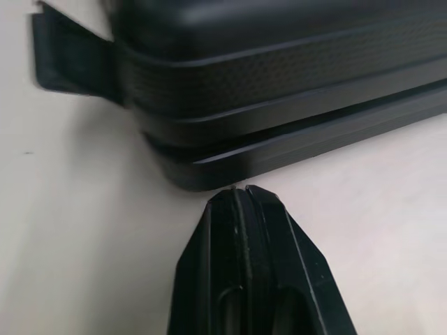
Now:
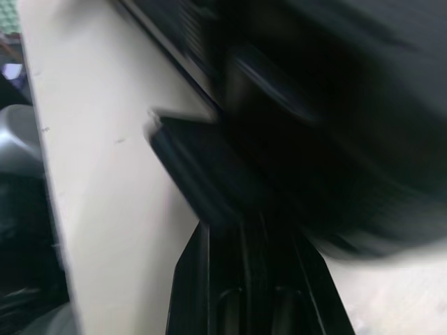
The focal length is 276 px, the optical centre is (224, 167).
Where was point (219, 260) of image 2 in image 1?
on the gripper
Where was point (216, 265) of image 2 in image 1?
on the gripper
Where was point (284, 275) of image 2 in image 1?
on the gripper
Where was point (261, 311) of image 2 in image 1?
on the gripper
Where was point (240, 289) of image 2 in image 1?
on the gripper
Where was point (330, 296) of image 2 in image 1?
on the gripper
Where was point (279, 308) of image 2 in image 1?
on the gripper
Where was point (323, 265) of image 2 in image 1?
on the gripper
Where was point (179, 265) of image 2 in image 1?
on the gripper
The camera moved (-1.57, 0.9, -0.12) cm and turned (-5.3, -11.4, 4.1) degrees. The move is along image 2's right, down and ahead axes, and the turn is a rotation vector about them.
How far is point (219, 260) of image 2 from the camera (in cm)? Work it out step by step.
In image 1: it moves with the camera, so can't triangulate
Depth: about 6.4 cm
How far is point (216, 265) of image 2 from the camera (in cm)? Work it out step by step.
In image 1: it moves with the camera, so can't triangulate
Depth: about 6.3 cm
